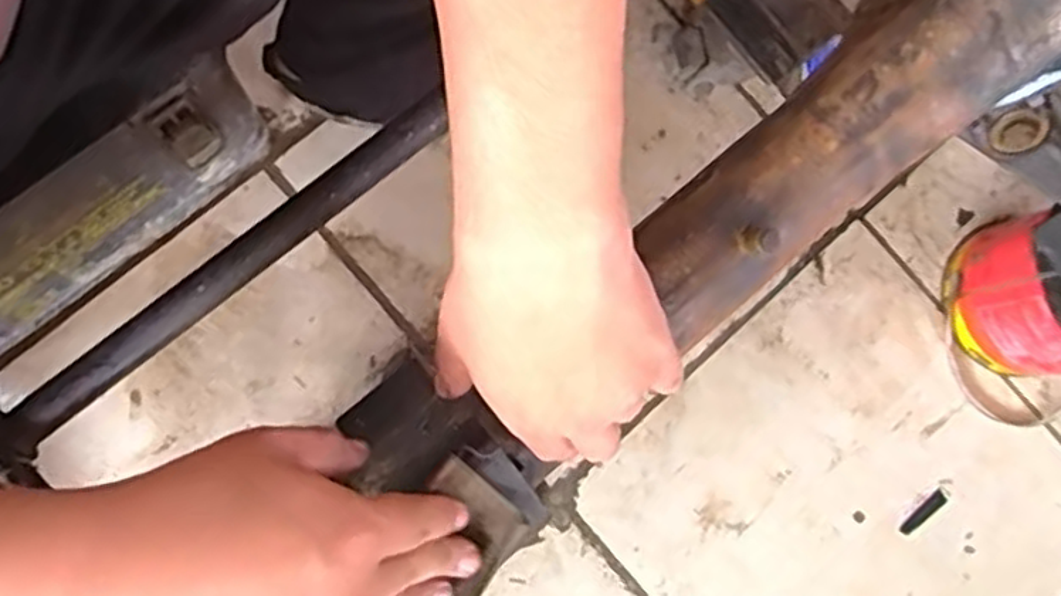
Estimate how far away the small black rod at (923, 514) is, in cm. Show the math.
Opposite edges: (900, 532), (945, 492)
Actual span ≈ 5.7 cm
Span in the image = √((945 − 900)² + (532 − 492)²) = 60 px
Focal length ≈ 850 px
Distance from the camera = focal length × actual span ÷ span in the image = 850 × 5.7 ÷ 60 = 80.8 cm
